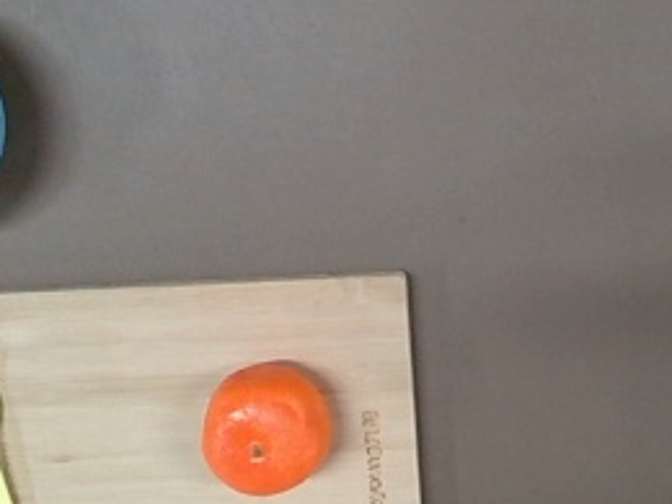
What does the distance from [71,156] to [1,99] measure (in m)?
0.055

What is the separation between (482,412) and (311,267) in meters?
0.139

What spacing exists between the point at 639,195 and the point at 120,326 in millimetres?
327

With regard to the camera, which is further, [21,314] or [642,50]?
[21,314]

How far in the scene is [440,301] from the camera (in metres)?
0.616

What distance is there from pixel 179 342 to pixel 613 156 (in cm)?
28.7

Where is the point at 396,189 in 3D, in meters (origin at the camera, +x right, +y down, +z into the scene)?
(0.037, -0.038, 0.607)

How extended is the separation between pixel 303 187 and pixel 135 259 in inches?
4.52

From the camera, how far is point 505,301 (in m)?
0.611

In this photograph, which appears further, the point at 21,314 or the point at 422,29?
the point at 21,314

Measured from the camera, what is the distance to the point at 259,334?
2.035 feet

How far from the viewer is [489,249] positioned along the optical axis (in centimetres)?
60.7

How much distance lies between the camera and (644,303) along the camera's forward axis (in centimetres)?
60.1

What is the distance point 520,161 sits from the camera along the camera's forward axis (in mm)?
595

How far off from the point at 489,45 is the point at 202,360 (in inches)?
10.19

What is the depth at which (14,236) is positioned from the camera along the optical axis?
0.642 metres

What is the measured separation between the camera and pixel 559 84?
585 mm

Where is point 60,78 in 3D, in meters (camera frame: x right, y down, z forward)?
(-0.166, -0.105, 0.621)

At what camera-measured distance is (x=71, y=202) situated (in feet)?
2.079

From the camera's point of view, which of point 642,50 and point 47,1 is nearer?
point 642,50

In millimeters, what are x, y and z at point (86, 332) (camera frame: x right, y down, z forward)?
(-152, 49, 634)
